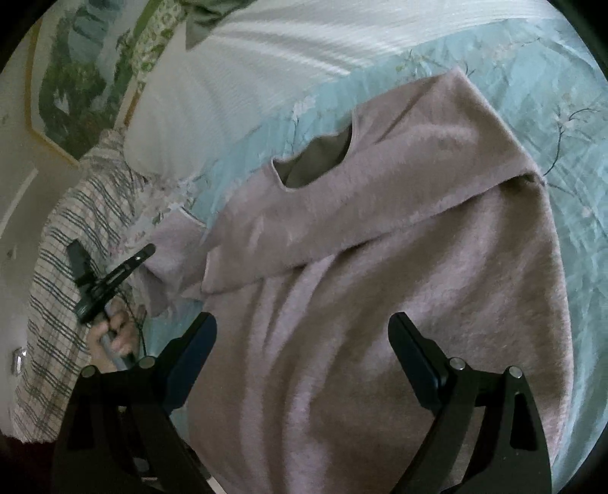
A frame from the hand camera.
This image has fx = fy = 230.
Q1. Give the 3D distance separating the point at (416, 424) and the point at (277, 374).
A1. 14.7 centimetres

Q2. closer to camera: the point at (210, 282) or the white pillow seen at (247, 76)?
A2. the point at (210, 282)

Q3. At what distance from the camera does the point at (402, 86) appear?
A3. 24.3 centimetres

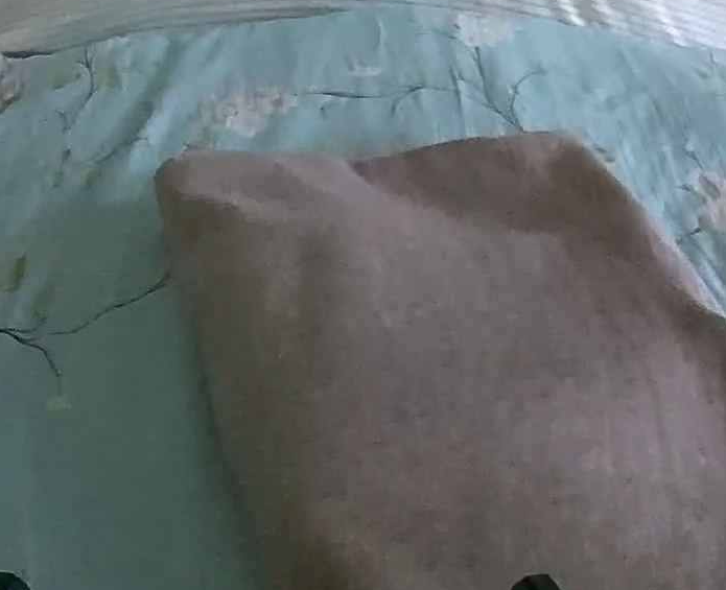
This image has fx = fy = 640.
Q4. Give the 3D distance separating the point at (641, 286) and the point at (137, 7).
A4. 50.3 centimetres

Q5. closer to camera: the point at (137, 7) or the point at (706, 252)?
A5. the point at (706, 252)

Q6. At what distance from the camera does the point at (654, 525) appear?
A6. 18.7 centimetres

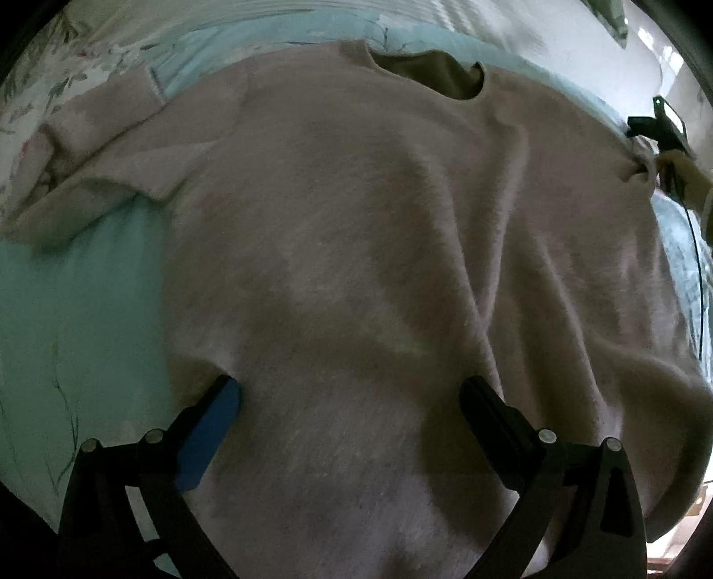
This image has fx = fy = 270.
Q7. Give the 3D distance separating the pale pink sweater seen at (357, 245) and the point at (448, 121).
A7. 15.4 centimetres

Q8. closer to camera: the pale pink sweater seen at (357, 245) or the point at (433, 129)?
A8. the pale pink sweater seen at (357, 245)

Q9. At what distance from the camera does the point at (448, 121) appear?
A9. 18.1 centimetres

